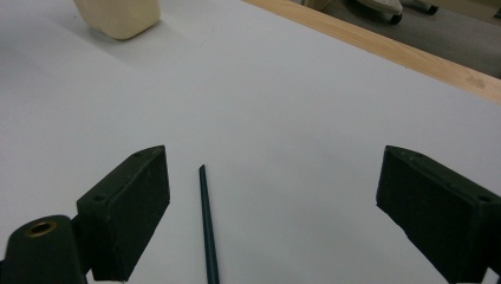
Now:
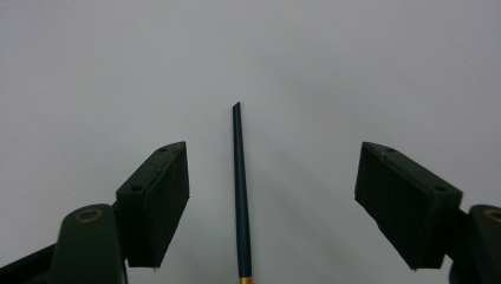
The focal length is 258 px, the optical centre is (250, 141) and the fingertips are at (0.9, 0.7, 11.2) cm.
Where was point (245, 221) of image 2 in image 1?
[213, 261]
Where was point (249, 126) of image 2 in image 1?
[213, 182]
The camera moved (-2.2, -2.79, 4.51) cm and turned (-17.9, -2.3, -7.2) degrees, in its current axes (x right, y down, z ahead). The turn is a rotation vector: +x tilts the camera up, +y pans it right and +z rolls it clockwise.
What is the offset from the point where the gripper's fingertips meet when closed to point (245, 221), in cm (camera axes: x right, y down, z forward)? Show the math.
Match in image 1: (213, 261)
Lens distortion: small
Without the rotation = (213, 261) rotated by (17.9, 2.3, 7.2) degrees = (218, 168)
Shift in y = 168 − 221 = -53 px
Pixels from centre = 168 − 141 = 27 px
Depth = (focal length × move down − pixels from centre × move ahead) / shift = (258 × (-2.79) − 27 × 4.51) / (-53) = (-719.82 − 121.77) / (-53) = -841.59 / (-53) = 15.9 cm
Right of the camera = (x − centre x) × depth / focal length = (245 − 250) × 15.9 / 258 = -0.3 cm
Down from the camera = (y − centre y) × depth / focal length = (221 − 141) × 15.9 / 258 = 4.9 cm
Offset = (right, down, depth) − fingertips = (-0.3, 4.9, 15.9) − (0.9, 0.7, 11.2) = (-1.2, 4.2, 4.7) cm
Would the fingertips close on that exact spot? no
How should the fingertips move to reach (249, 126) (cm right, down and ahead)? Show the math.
Match in image 1: (213, 182)
Lens distortion: small
Without the rotation = (213, 182) rotated by (17.9, 2.3, 7.2) degrees = (224, 97)
Shift in y = 97 − 126 = -29 px
Pixels from centre = 97 − 141 = -44 px
Depth = (focal length × move down − pixels from centre × move ahead) / shift = (258 × (-2.79) − (-44) × 4.51) / (-29) = (-719.82 − (-198.44)) / (-29) = -521.38 / (-29) = 18.0 cm
Right of the camera = (x − centre x) × depth / focal length = (249 − 250) × 18.0 / 258 = -0.1 cm
Down from the camera = (y − centre y) × depth / focal length = (126 − 141) × 18.0 / 258 = -1.0 cm
Offset = (right, down, depth) − fingertips = (-0.1, -1.0, 18.0) − (0.9, 0.7, 11.2) = (-1.0, -1.7, 6.8) cm
Would the fingertips close on that exact spot? no
